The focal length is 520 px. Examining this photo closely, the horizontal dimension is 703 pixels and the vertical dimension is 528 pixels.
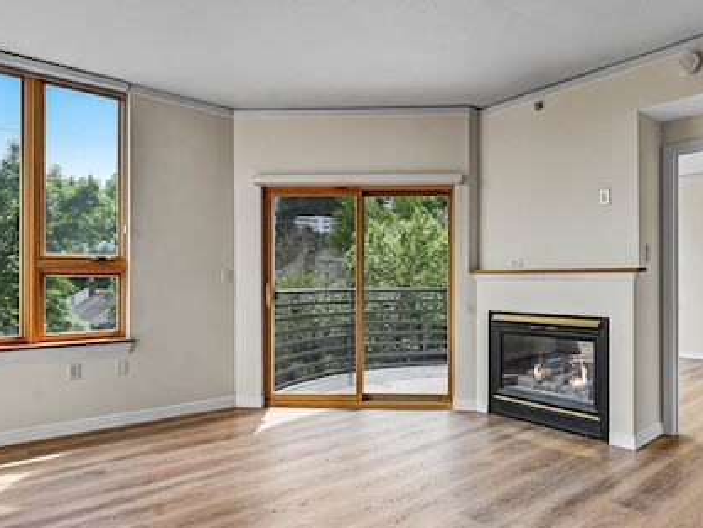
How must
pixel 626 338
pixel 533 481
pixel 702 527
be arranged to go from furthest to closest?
pixel 626 338 > pixel 533 481 > pixel 702 527

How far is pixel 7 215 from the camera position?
12.5 ft

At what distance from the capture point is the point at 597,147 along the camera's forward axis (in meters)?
3.62

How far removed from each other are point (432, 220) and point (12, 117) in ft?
10.6

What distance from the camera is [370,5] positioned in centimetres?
287

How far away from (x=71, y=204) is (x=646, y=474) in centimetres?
428

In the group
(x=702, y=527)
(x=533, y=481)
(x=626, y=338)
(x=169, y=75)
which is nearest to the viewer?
(x=702, y=527)

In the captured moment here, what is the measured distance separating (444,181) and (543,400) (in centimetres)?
197

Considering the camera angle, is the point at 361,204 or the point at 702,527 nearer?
the point at 702,527

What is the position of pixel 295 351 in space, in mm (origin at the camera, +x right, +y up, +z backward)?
(-491, -801, -4745)

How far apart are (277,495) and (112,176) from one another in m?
2.83

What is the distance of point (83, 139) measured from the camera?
162 inches

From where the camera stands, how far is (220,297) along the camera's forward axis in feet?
15.3

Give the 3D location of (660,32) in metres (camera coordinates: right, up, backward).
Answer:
(1.88, 1.41, -3.03)

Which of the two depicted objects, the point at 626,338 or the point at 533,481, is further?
the point at 626,338

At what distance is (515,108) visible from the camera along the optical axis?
4.22 metres

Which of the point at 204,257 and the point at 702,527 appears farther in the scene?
the point at 204,257

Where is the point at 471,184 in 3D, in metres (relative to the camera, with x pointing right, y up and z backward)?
(1.06, 0.69, -4.46)

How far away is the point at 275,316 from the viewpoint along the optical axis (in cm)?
475

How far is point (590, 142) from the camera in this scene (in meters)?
3.67

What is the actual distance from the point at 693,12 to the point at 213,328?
412 centimetres

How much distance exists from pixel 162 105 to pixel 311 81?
1288 mm

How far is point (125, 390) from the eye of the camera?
418 cm
